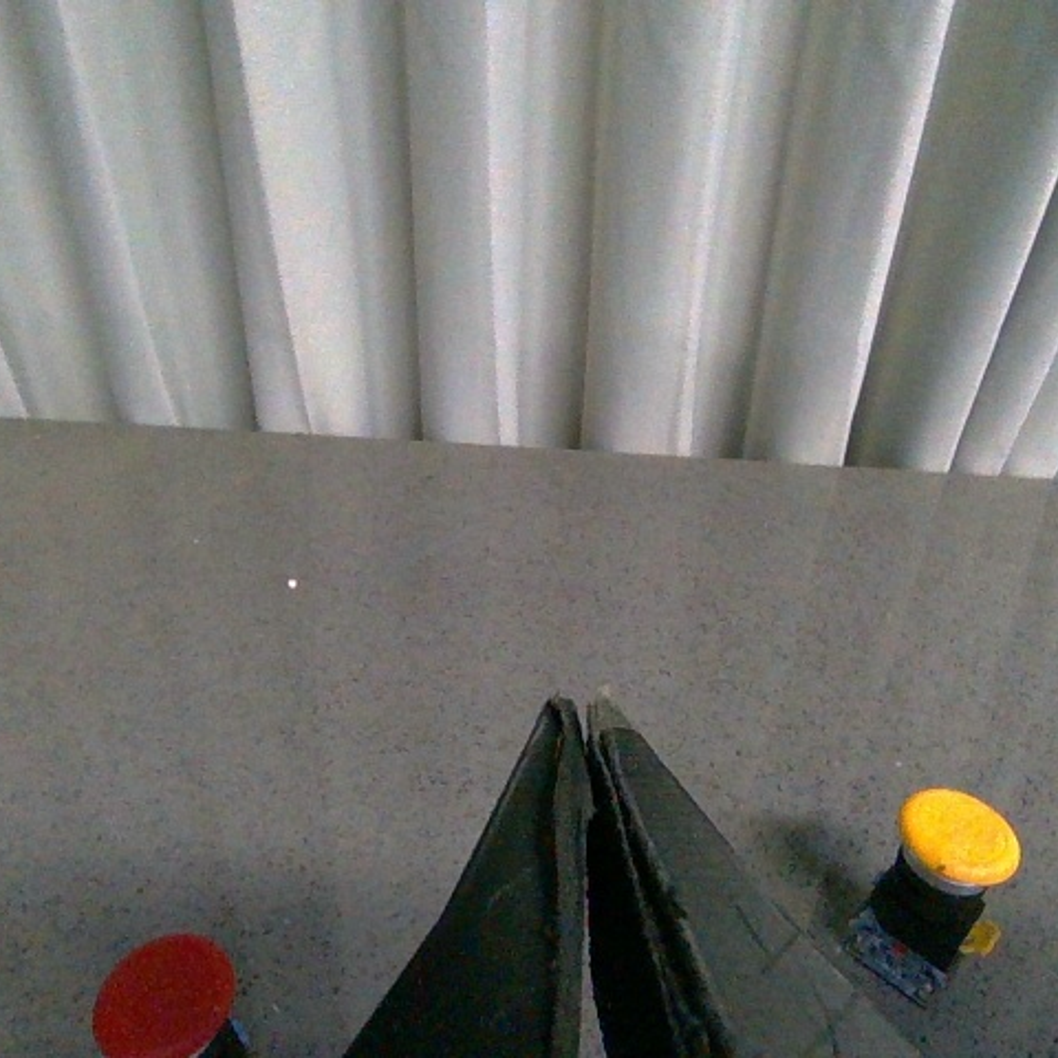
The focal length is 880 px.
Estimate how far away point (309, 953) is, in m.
0.326
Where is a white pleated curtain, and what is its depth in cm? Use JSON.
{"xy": [499, 221], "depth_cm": 60.4}
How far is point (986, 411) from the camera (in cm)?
66.0
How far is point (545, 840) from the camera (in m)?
0.075
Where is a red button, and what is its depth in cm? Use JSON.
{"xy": [164, 997], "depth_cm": 23.1}
